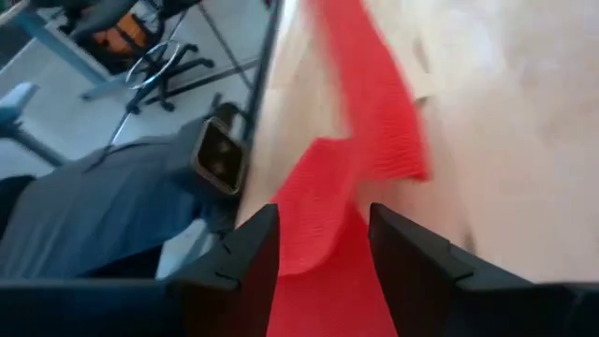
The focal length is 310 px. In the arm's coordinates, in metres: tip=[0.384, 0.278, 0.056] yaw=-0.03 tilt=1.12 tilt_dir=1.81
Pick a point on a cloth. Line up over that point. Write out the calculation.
Cloth: at (322, 220)
Spot straight below the gripper: (378, 272)
Error right in the image ≈ -0.024 m
Error up in the image ≈ 0.030 m
Image right, in the arm's axes = (cos(yaw), sin(yaw)) = (cos(-0.03), sin(-0.03)) = (1.000, -0.030)
Image up, in the arm's axes = (-sin(yaw), cos(yaw)) = (0.030, 1.000)
Move = error right · image right + error up · image up = -0.024 · (1.000, -0.030) + 0.030 · (0.030, 1.000) = (-0.023, 0.031) m
Goal = tip + move = (0.384, 0.278) + (-0.023, 0.031) = (0.361, 0.309) m
Length of the move = √((-0.023)² + 0.031²) = 0.039 m
Already lined up (within 0.02 m)? 0.039 ≥ 0.02, so no
